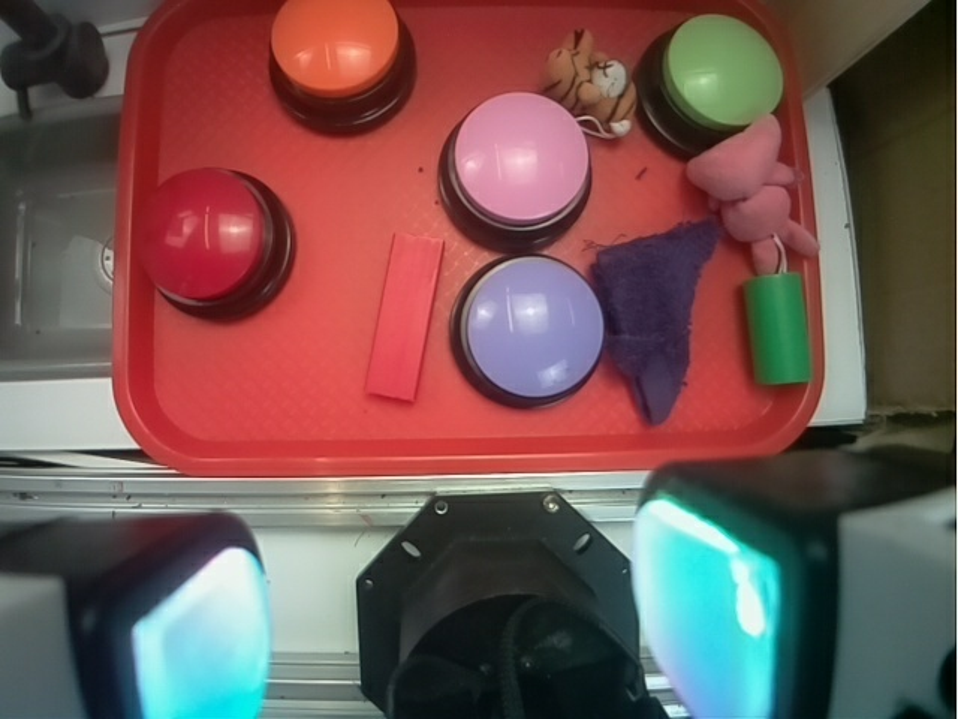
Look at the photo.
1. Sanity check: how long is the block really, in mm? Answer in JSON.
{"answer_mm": 89}
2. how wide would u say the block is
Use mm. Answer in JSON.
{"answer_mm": 27}
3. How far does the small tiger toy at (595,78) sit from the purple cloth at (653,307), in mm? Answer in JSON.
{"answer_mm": 130}
